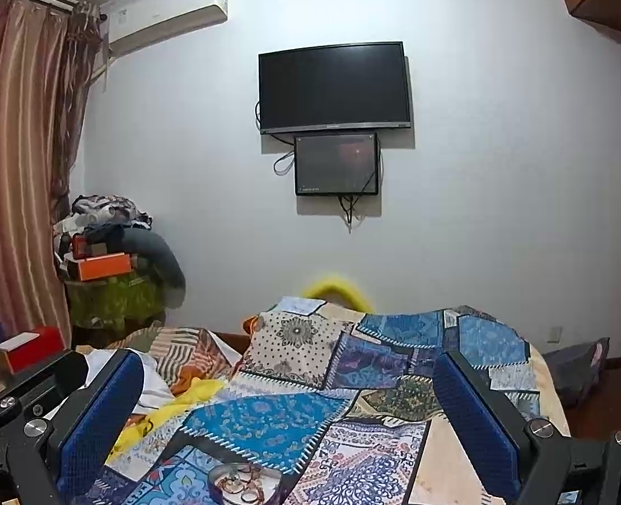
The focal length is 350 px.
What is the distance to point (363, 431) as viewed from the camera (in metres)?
0.505

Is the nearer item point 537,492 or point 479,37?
point 537,492

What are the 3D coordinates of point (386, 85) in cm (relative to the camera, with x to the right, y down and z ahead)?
(36.6, -77.5, 145.7)

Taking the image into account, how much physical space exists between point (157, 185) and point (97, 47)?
1.264 metres

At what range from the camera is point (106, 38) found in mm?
1819

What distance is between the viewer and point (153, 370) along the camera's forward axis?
41.70 inches

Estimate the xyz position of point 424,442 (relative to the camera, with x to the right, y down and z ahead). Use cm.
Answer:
(16.9, 27.2, 42.8)

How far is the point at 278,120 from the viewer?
5.240ft

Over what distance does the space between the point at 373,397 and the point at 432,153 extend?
4.105 feet

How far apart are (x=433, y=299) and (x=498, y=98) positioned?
1.059m

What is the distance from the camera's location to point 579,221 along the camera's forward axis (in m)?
1.389

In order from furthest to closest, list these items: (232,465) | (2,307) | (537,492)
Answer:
(2,307)
(232,465)
(537,492)

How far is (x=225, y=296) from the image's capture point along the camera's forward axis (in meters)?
1.893

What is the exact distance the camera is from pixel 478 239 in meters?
1.543

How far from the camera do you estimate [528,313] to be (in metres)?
1.535

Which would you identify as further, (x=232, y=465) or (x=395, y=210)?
(x=395, y=210)

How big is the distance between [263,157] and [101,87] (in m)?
1.384

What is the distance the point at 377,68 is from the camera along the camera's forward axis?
1.450 metres

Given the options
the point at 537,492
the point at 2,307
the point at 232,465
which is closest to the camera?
the point at 537,492

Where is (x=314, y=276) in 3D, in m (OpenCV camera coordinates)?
(0.020, 0.119, 1.762)

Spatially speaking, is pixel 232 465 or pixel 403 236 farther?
pixel 403 236

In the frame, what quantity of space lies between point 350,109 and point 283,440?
1.423 meters

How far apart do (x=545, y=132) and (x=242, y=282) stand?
1.802 meters
